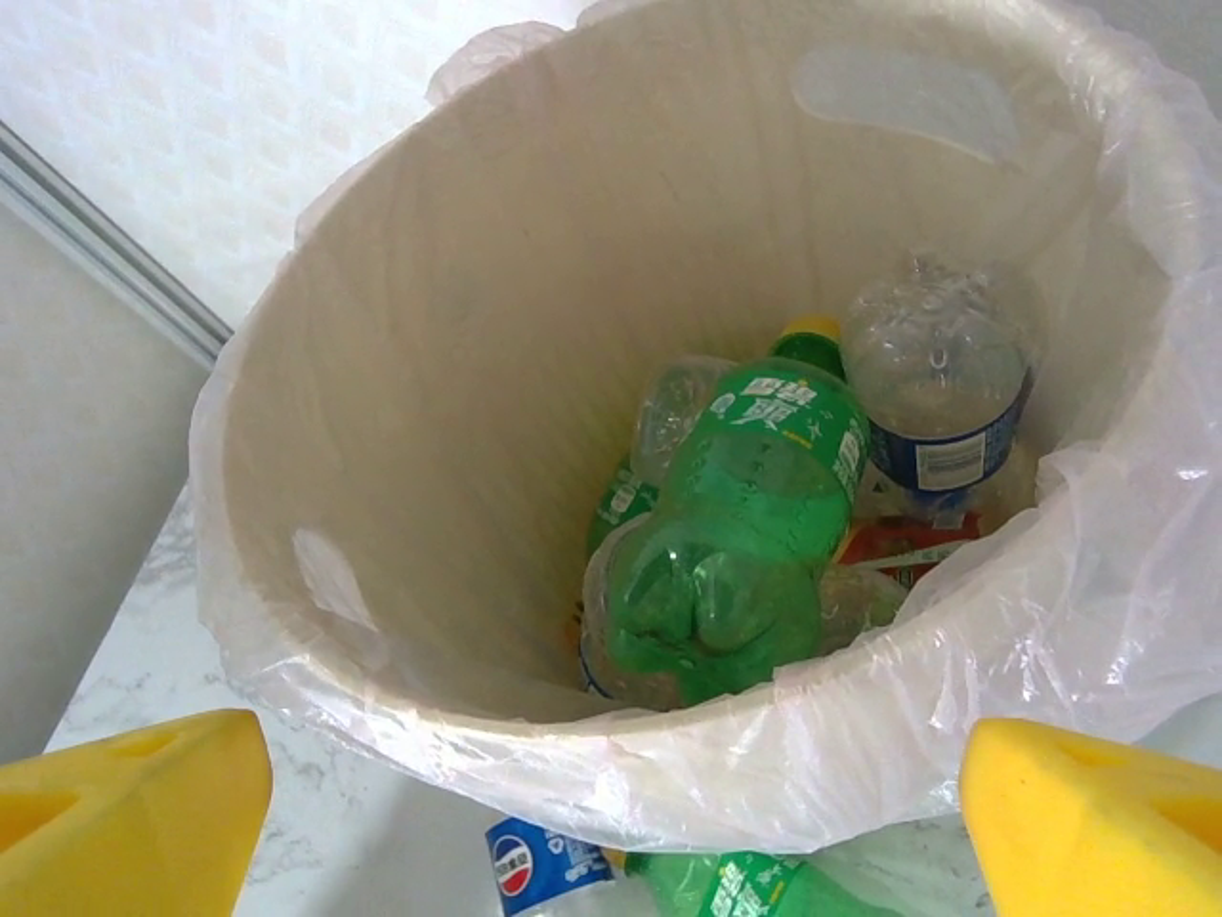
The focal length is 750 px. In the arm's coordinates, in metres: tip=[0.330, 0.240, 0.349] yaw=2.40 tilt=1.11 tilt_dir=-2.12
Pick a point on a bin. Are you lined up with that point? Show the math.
Bin: pixel (442, 325)
Going straight down, the gripper lands at: (770, 870)
Offset right in the image ≈ -0.111 m
Offset up in the image ≈ 0.207 m
Image right, in the arm's axes = (cos(yaw), sin(yaw)) = (cos(2.40), sin(2.40)) = (-0.737, 0.675)
Image up, in the arm's axes = (-sin(yaw), cos(yaw)) = (-0.675, -0.737)
Move = offset right × image right + offset up × image up = -0.111 × (-0.737, 0.675) + 0.207 × (-0.675, -0.737) = (-0.058, -0.227) m
Target = tip + move = (0.330, 0.240) + (-0.058, -0.227) = (0.272, 0.013) m
Distance to move = √((-0.058)² + (-0.227)²) = 0.234 m
Lined up (within 0.02 m)? 0.234 ≥ 0.02, so no
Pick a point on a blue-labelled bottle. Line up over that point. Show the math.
Blue-labelled bottle: pixel (545, 870)
Going straight down, the gripper lands at: (770, 870)
Offset right in the image ≈ -0.143 m
Offset up in the image ≈ 0.033 m
Image right, in the arm's axes = (cos(yaw), sin(yaw)) = (cos(2.40), sin(2.40)) = (-0.737, 0.675)
Image up, in the arm's axes = (-sin(yaw), cos(yaw)) = (-0.675, -0.737)
Move = offset right × image right + offset up × image up = -0.143 × (-0.737, 0.675) + 0.033 × (-0.675, -0.737) = (0.083, -0.121) m
Target = tip + move = (0.330, 0.240) + (0.083, -0.121) = (0.413, 0.119) m
Distance to move = √(0.083² + (-0.121)²) = 0.147 m
Lined up before the move (within 0.02 m)? 0.147 ≥ 0.02, so no
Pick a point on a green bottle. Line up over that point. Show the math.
Green bottle: pixel (745, 537)
Going straight down, the gripper lands at: (770, 870)
Offset right in the image ≈ 0.004 m
Offset up in the image ≈ 0.082 m
Image right, in the arm's axes = (cos(yaw), sin(yaw)) = (cos(2.40), sin(2.40)) = (-0.737, 0.675)
Image up, in the arm's axes = (-sin(yaw), cos(yaw)) = (-0.675, -0.737)
Move = offset right × image right + offset up × image up = 0.004 × (-0.737, 0.675) + 0.082 × (-0.675, -0.737) = (-0.058, -0.058) m
Target = tip + move = (0.330, 0.240) + (-0.058, -0.058) = (0.272, 0.182) m
Distance to move = √((-0.058)² + (-0.058)²) = 0.082 m
Lined up before the move (within 0.02 m)? 0.082 ≥ 0.02, so no
